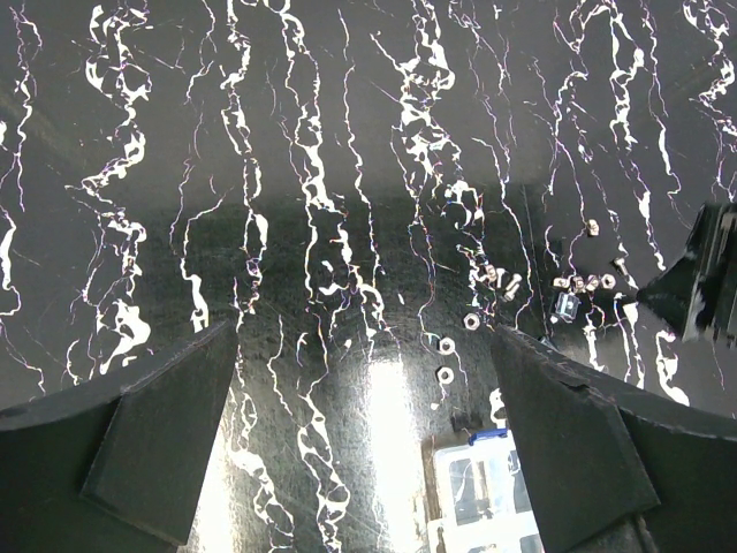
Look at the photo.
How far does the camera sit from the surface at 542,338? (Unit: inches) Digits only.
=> 15.6
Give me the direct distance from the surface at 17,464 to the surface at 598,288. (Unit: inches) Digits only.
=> 17.5
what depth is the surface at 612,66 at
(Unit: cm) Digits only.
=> 46.1
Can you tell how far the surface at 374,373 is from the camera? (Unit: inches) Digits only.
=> 14.8
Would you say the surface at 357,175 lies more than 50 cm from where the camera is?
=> no
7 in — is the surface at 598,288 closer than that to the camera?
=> no
